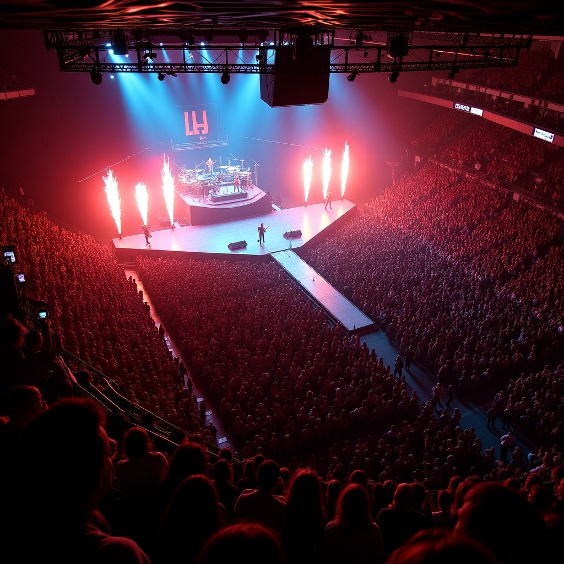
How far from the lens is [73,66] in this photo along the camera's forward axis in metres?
12.2

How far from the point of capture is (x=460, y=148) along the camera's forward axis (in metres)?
25.2

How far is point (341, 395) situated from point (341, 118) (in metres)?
23.6

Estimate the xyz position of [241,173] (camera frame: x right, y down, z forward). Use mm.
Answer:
(-2456, -6567, 26922)

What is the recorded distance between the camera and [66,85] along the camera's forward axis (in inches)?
901

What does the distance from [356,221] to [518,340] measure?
11.9 meters

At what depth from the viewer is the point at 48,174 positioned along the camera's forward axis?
23.4m

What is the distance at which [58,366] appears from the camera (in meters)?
5.73

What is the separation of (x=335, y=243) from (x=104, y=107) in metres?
14.9

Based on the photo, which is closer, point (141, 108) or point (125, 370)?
point (125, 370)

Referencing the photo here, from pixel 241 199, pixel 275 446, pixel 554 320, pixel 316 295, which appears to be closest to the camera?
pixel 275 446

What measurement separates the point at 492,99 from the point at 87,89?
21.9m

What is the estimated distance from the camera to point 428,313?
14.5 meters

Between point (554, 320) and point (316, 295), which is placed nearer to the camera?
point (554, 320)

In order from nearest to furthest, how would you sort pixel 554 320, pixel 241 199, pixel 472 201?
pixel 554 320 → pixel 472 201 → pixel 241 199

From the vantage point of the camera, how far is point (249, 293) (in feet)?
52.5

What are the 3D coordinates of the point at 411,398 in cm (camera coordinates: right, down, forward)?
(323, 290, 1106)

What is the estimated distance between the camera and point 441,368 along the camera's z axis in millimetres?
12305

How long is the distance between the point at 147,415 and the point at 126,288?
1042 cm

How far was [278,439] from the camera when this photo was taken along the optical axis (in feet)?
32.7

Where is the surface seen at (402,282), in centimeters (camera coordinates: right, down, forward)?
(448, 1, 1644)

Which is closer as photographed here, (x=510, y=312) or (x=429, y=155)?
(x=510, y=312)

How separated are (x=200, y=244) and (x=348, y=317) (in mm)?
9152
